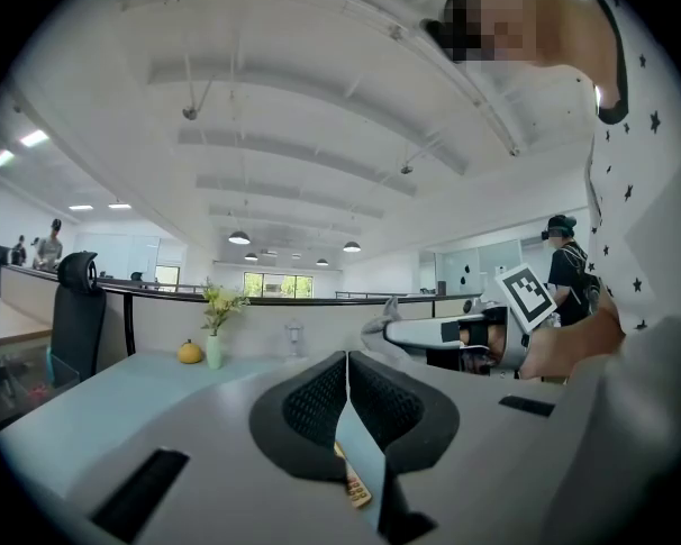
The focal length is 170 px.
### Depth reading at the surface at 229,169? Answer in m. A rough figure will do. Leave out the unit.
3.1

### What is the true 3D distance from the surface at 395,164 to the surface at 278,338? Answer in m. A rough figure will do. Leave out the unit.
3.8

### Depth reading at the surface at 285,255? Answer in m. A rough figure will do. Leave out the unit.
6.0

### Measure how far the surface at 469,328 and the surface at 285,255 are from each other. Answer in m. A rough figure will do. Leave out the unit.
6.2

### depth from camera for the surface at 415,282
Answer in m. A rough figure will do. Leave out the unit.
4.4

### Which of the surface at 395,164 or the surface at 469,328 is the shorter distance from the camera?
surface at 469,328

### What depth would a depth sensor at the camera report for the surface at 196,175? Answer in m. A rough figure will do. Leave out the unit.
3.0

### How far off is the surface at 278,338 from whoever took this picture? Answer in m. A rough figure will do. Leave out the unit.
0.7

